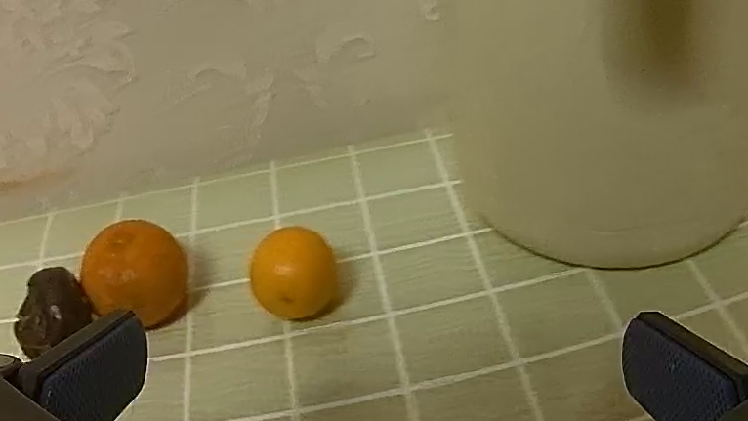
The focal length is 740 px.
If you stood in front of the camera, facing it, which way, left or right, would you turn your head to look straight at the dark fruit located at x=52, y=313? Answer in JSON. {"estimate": "right"}
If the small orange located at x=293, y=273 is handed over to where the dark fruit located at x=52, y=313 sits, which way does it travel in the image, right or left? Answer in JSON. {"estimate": "left"}
